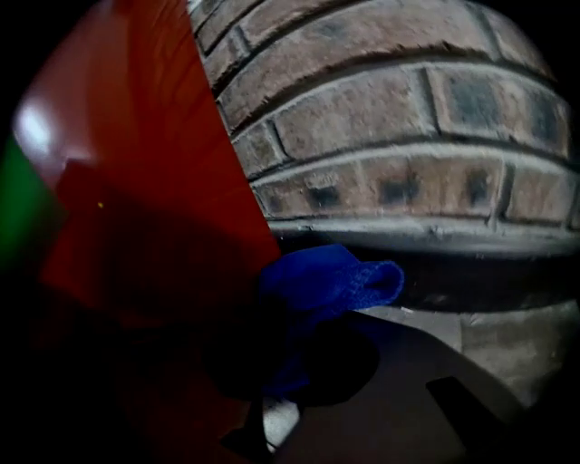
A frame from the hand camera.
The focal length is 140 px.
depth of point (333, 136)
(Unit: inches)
3.5
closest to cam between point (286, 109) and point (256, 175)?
point (286, 109)
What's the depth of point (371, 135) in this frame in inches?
2.9
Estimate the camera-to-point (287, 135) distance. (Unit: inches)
4.1
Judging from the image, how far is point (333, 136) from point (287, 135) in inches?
1.6
